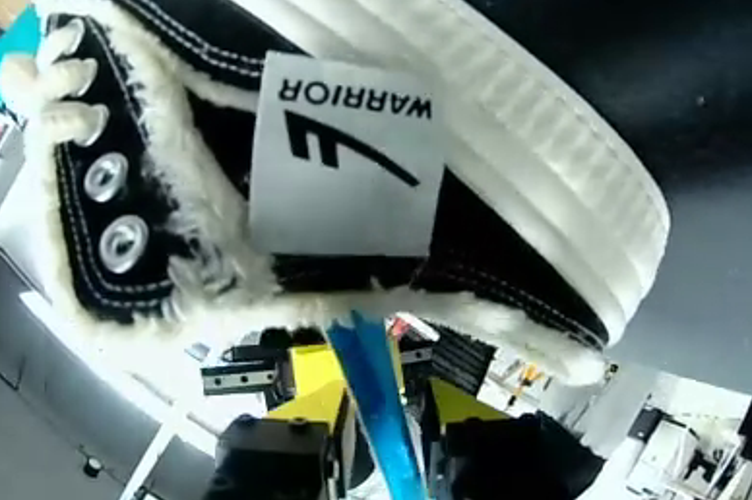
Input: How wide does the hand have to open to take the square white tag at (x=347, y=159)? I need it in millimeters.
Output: About 38mm across.
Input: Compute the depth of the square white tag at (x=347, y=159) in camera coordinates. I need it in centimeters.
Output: 7.9cm or so.
